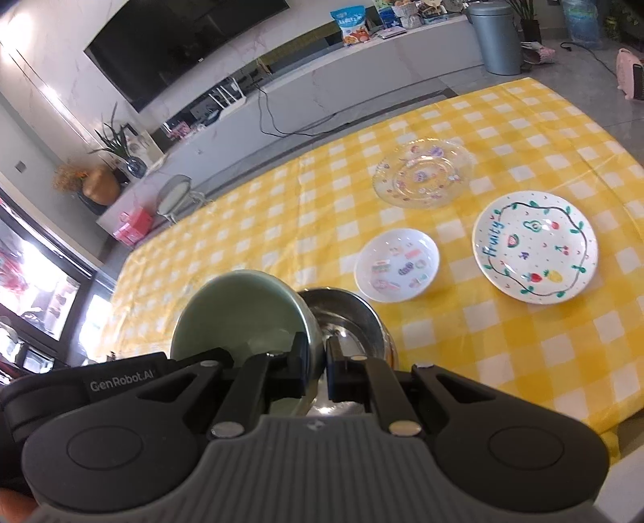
**Answer farther or closer: relative to the camera, which way must the pale green bowl at 242,318 move to reach the small white dish at 397,266?**
Farther.

**Taking the small white dish at 397,266 as the reference, is the steel bowl at 346,318 closer or farther from the camera's point of view?**
Closer.

**Toward the pale green bowl at 242,318: must the small white dish at 397,266 shift left or right in the frame?**
Left.

